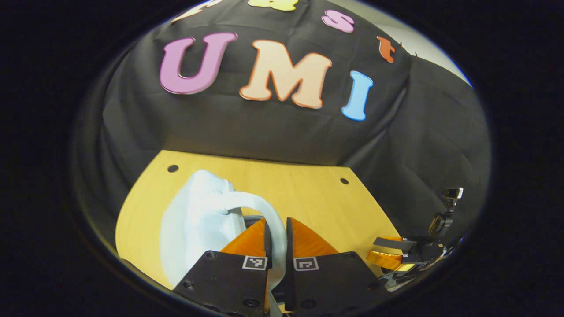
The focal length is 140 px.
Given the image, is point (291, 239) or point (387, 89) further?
point (387, 89)

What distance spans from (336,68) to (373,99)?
290 millimetres

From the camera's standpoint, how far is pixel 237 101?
18.19 inches

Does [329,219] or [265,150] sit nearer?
[329,219]

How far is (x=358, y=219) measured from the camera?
48.1 cm

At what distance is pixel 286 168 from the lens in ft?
2.222

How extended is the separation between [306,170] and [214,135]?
1.556ft

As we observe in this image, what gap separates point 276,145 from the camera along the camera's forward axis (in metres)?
0.637

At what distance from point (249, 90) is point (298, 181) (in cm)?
47.3

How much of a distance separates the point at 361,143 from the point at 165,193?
3.233 feet

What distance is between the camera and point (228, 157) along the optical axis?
0.634m

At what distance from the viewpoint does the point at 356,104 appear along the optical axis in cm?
55.8

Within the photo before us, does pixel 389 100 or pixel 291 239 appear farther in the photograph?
pixel 389 100

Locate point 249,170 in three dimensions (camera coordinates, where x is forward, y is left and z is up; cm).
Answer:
(60.0, 14.2, -4.4)

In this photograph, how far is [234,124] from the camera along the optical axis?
1.718ft

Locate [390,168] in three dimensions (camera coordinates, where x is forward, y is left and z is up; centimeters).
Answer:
(68.0, -66.2, -5.0)

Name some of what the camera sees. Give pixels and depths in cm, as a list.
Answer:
- lid (265, 211): 12.4 cm

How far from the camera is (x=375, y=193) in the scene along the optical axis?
29.64 inches
